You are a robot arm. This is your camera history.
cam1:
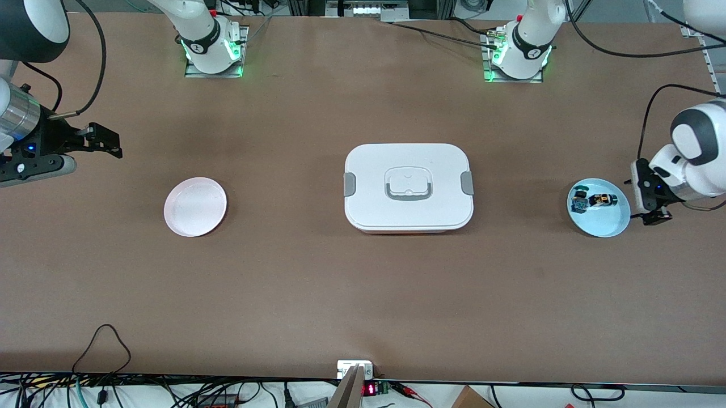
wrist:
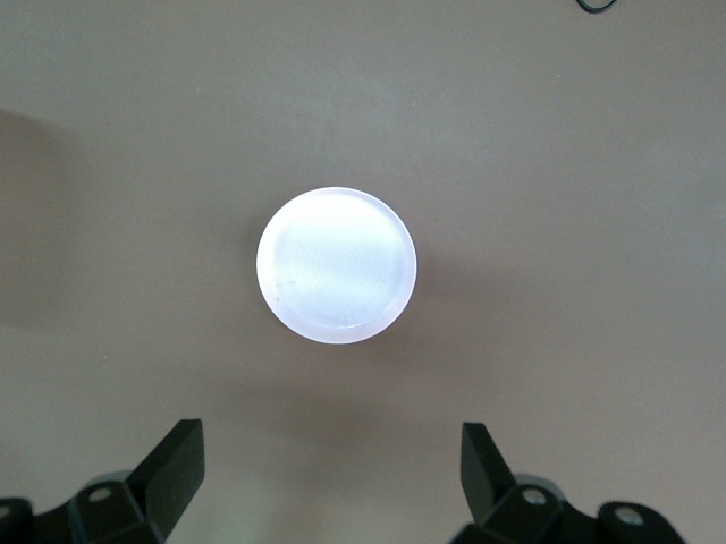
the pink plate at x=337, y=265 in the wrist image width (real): 0.187m
